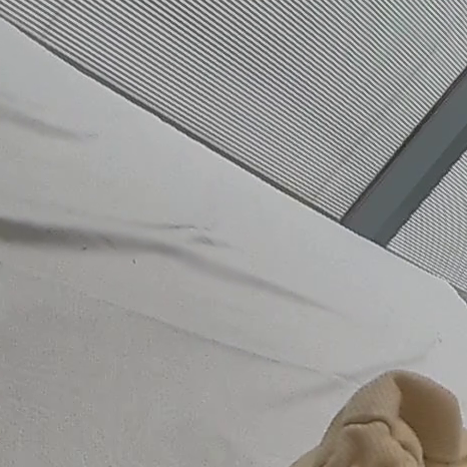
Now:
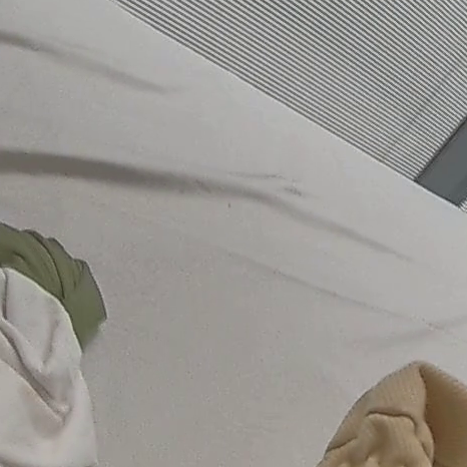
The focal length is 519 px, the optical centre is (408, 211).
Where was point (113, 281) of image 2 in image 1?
[6, 347]
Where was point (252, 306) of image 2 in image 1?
[150, 367]
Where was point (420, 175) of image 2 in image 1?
[346, 214]
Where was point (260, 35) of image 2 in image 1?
[183, 75]
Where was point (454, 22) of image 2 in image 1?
[379, 64]
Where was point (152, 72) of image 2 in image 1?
[66, 117]
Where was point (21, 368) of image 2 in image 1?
out of view
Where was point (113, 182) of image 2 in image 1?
[13, 240]
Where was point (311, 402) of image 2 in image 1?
[207, 466]
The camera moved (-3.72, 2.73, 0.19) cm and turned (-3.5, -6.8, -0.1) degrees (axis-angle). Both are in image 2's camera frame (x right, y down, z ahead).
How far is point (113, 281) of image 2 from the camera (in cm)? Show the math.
Match in image 1: (6, 347)
Lens distortion: too large to triangulate
Depth by eye ≈ 36.0 cm
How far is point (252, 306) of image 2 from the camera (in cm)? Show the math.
Match in image 1: (150, 367)
Lens distortion: too large to triangulate
Depth by eye ≈ 46.0 cm
